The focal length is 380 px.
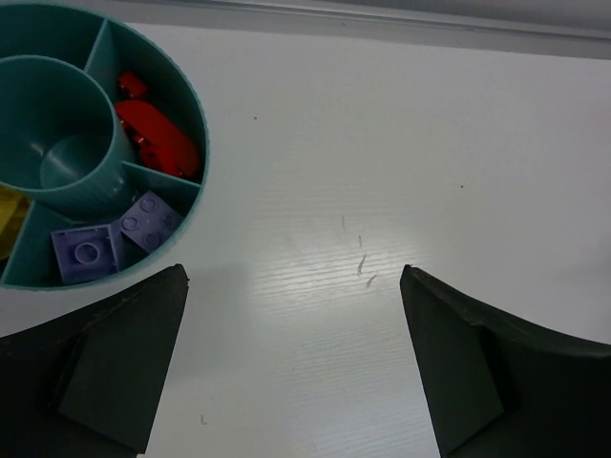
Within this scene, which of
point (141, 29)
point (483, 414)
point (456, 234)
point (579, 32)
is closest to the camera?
point (483, 414)

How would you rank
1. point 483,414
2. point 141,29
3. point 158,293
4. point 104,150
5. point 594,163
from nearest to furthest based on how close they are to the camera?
point 483,414
point 158,293
point 104,150
point 141,29
point 594,163

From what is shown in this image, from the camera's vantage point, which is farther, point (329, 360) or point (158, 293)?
point (329, 360)

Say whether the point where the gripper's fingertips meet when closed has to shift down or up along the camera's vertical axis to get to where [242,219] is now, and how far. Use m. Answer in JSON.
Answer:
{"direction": "up", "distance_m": 0.026}

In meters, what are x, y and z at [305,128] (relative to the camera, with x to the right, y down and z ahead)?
(-0.003, -0.090, 0.332)

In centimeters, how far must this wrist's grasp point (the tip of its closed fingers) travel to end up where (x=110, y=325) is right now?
7.1

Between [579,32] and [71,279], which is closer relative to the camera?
[71,279]

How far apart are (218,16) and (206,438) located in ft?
1.15

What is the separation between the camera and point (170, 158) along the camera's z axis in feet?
0.74

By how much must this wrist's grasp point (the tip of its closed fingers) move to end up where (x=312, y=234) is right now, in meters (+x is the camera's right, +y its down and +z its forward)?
(0.010, -0.014, 0.173)

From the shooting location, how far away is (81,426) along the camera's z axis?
0.266 feet

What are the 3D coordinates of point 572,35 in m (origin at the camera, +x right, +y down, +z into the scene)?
(0.340, -0.250, 0.479)

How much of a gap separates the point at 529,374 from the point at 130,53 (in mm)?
250

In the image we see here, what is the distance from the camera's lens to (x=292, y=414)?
0.976 feet

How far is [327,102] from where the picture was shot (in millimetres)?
343

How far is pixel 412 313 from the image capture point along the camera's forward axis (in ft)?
0.44

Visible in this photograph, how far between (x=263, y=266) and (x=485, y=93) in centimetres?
30.7

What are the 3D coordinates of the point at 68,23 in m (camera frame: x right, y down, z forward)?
(-0.134, -0.114, 0.205)

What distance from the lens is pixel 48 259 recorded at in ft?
0.69

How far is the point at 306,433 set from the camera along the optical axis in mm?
299

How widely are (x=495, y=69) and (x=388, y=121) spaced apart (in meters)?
0.16

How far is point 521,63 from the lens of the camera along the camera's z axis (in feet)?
1.40

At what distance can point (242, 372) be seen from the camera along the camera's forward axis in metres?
0.29

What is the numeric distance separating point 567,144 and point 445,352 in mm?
443

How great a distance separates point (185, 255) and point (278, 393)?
0.431 feet

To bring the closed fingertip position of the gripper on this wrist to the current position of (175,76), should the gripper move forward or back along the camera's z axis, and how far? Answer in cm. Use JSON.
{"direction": "forward", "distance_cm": 6.5}

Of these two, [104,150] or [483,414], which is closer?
[483,414]
